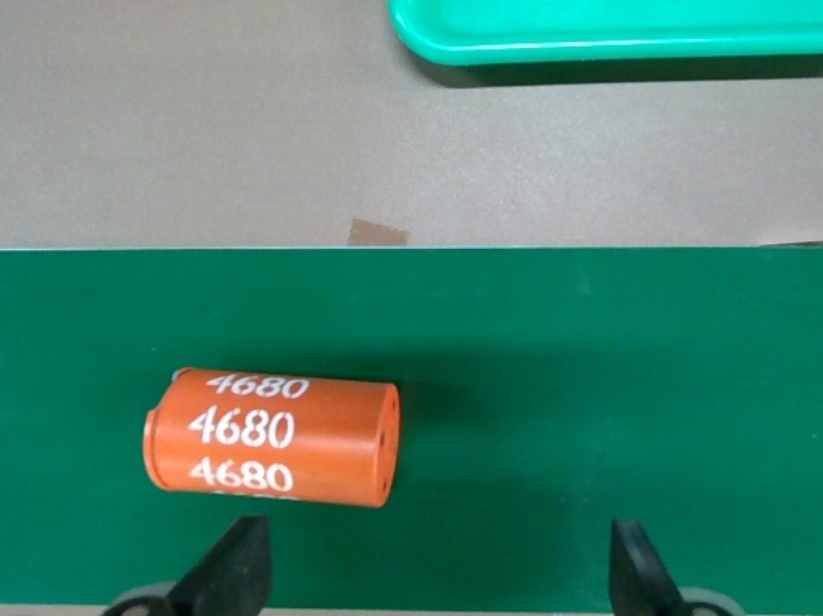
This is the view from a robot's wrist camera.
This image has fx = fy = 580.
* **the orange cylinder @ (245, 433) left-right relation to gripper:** left
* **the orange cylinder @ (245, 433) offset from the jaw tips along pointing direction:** 25mm
